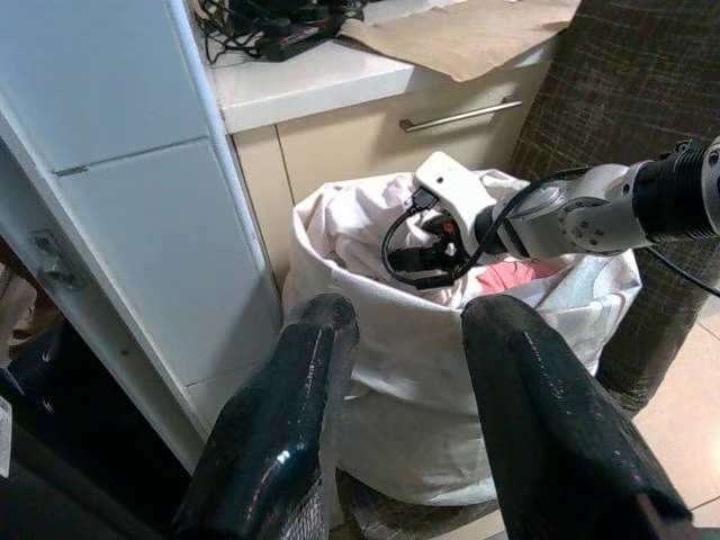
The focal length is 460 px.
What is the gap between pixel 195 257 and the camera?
0.438m

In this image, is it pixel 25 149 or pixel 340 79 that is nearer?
pixel 25 149

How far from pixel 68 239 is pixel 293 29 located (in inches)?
22.20

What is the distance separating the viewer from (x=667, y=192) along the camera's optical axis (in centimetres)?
27.3

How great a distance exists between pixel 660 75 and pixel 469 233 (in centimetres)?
34.6

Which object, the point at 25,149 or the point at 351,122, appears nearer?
the point at 25,149

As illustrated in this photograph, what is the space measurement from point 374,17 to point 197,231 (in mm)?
679

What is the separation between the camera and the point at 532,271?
52.5 centimetres

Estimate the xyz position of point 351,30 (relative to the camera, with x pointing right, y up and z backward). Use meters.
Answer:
(-0.021, 0.421, -0.806)

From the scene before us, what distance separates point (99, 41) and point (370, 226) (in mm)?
293

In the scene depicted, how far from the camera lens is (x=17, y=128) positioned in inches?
12.61

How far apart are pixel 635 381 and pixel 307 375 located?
0.715m

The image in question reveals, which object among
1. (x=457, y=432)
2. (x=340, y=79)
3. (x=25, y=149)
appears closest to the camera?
(x=25, y=149)

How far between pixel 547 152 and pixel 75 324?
65.9 cm

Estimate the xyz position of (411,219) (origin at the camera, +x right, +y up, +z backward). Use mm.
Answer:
(47, 49, -457)

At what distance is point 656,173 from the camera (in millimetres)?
281

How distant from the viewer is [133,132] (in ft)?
1.126

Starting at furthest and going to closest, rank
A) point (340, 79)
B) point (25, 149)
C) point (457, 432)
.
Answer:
point (340, 79) → point (457, 432) → point (25, 149)

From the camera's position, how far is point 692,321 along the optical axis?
1.839ft

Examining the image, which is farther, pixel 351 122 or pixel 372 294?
pixel 351 122

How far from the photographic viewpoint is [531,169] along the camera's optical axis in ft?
2.374

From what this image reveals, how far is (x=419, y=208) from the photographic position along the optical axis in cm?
42.7

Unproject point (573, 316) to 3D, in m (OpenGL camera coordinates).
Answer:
(0.178, -0.040, -0.389)
